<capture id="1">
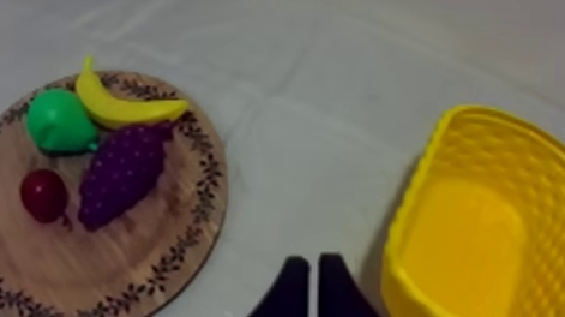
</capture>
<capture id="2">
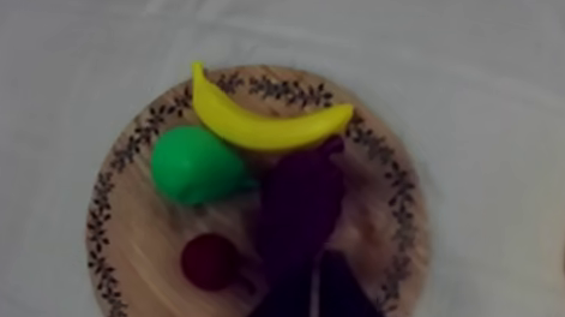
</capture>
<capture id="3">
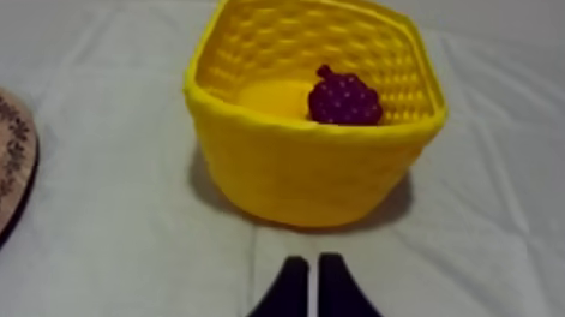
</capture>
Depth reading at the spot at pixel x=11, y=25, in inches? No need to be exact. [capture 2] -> Roughly 19 inches.
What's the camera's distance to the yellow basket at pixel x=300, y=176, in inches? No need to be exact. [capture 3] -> Roughly 12 inches.
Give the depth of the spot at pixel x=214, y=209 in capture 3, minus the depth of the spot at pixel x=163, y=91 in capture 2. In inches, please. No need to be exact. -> -3 inches.
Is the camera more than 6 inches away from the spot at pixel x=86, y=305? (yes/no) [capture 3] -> Yes.
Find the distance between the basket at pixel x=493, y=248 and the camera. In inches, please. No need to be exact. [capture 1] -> Roughly 17 inches.
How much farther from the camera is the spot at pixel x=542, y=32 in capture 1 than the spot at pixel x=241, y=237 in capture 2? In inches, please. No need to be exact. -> 5 inches.
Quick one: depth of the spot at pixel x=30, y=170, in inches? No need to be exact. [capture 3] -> Roughly 14 inches.
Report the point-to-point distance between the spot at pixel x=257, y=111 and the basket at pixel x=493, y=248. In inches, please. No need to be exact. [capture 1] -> Roughly 11 inches.
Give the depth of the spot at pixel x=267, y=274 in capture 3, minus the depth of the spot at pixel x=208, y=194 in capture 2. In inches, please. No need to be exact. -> -2 inches.
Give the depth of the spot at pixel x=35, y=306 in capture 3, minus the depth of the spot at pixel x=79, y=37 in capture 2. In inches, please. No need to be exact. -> -8 inches.
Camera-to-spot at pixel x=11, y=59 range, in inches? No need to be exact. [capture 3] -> Roughly 19 inches.
